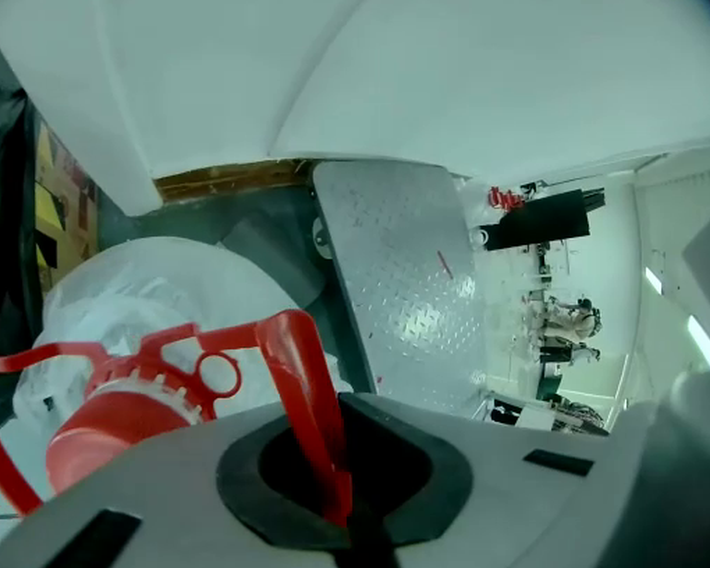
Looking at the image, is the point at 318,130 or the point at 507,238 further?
the point at 507,238

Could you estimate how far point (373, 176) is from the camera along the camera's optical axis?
531 millimetres

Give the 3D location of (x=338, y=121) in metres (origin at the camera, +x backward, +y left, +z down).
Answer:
(-0.364, 0.025, -0.326)

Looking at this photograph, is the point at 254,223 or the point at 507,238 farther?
the point at 507,238

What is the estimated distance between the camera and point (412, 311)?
587 millimetres

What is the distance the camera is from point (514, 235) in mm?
1820

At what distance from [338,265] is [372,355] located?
237 millimetres

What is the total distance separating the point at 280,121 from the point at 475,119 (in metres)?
0.493

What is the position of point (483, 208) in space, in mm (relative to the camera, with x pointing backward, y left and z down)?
(-1113, -753, -443)

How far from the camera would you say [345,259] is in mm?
470

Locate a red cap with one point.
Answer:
(119,418)

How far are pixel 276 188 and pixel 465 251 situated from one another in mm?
717

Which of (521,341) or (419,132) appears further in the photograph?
(521,341)

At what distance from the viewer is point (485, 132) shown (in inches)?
20.97

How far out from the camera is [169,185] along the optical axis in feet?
1.065

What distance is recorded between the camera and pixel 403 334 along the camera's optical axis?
1.849 feet

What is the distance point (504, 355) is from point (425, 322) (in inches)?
107.06

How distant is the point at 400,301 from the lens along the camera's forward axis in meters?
0.561
